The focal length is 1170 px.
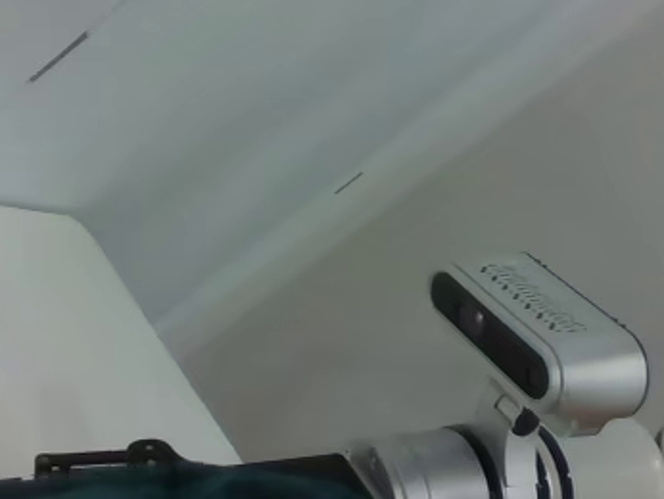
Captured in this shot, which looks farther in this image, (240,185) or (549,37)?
(549,37)

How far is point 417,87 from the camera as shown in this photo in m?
1.13

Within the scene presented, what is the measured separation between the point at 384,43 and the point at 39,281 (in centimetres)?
35.8

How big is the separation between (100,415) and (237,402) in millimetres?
923

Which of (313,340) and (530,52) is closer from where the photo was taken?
(530,52)

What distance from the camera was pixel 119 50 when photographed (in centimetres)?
67.8

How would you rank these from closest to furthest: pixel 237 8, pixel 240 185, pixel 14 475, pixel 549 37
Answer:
1. pixel 14 475
2. pixel 237 8
3. pixel 240 185
4. pixel 549 37

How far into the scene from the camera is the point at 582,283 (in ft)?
5.08

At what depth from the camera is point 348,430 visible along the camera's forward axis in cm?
161.4

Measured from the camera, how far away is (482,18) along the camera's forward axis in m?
1.05

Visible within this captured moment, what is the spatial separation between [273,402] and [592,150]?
1.785 ft

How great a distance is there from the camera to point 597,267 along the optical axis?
5.070ft

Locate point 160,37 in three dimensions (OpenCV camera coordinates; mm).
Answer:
(-102, -127, 691)

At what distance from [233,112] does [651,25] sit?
0.80 metres

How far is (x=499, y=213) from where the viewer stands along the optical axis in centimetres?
156.0

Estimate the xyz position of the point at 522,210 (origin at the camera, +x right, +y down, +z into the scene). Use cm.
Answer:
(24.9, -5.2, 155.5)

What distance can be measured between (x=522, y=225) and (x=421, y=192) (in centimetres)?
13.9

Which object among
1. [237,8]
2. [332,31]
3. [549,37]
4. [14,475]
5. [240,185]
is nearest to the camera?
[14,475]

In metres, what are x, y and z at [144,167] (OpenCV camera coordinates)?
(-0.142, -0.062, 0.882)

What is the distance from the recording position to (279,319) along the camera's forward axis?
63.60 inches

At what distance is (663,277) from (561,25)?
0.42 m

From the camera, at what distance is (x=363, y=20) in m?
0.88
